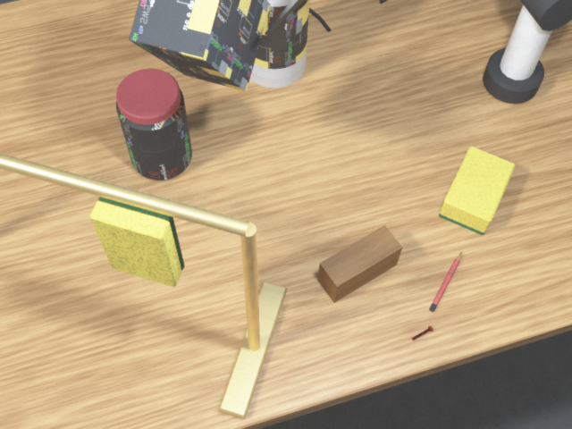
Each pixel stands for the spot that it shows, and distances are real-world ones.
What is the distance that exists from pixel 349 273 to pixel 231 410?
0.658 feet

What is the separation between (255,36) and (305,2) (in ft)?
0.646

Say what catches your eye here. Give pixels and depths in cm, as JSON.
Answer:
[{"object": "sponge", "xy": [138, 241], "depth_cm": 64.9}, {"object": "pencil", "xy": [445, 283], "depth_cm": 91.1}]

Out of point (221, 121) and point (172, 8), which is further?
point (221, 121)

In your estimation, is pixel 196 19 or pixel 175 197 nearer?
pixel 196 19

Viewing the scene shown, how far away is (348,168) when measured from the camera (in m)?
0.996

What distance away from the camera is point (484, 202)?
3.049 ft

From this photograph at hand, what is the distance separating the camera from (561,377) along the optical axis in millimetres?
1611

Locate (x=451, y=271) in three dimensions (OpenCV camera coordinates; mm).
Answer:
(199, 68, 919)

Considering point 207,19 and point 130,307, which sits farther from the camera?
point 130,307

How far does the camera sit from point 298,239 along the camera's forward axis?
3.098ft

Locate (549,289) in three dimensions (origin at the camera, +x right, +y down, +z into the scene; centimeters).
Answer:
(31.5, 8.9, 91.7)

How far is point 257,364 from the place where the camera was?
853 mm

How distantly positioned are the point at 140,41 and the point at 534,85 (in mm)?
594

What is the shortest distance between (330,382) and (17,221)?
433mm

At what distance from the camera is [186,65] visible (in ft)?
2.361

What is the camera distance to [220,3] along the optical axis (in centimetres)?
64.2

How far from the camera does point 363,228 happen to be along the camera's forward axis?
953 millimetres
